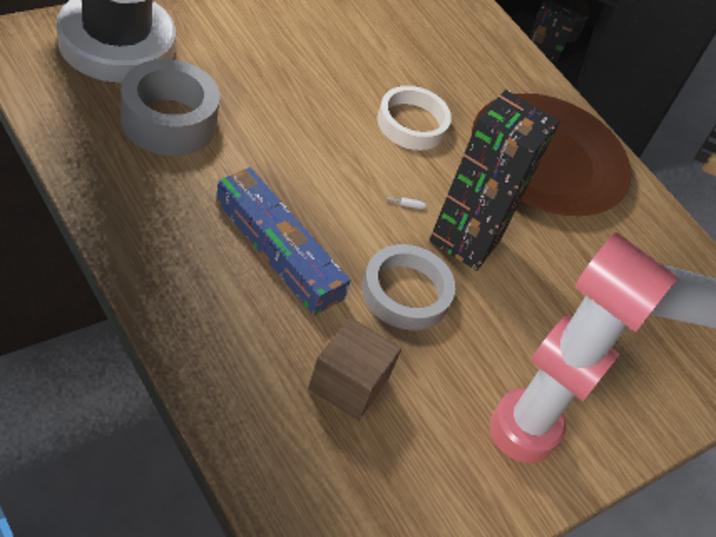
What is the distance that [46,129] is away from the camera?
1.13 meters

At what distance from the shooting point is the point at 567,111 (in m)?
1.32

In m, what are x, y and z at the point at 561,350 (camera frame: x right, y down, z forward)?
(0.185, 0.074, 0.863)

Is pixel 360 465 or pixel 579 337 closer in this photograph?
pixel 579 337

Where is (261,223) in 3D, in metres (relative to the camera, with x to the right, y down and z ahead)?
(-0.105, -0.049, 1.056)

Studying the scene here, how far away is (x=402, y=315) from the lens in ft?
3.39

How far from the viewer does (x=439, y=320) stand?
1064 millimetres

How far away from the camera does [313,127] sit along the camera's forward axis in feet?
4.00

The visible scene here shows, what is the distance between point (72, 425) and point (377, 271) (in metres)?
1.02

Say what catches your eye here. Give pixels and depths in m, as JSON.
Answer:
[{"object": "box", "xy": [492, 178], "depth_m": 1.025}]

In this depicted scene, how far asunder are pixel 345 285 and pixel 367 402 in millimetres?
146

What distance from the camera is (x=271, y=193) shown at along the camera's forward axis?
1.09m

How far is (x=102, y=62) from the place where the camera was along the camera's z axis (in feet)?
3.83

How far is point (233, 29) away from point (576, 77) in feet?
5.75

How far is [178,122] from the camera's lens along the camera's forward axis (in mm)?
1108

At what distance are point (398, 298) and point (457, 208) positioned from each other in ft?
0.40
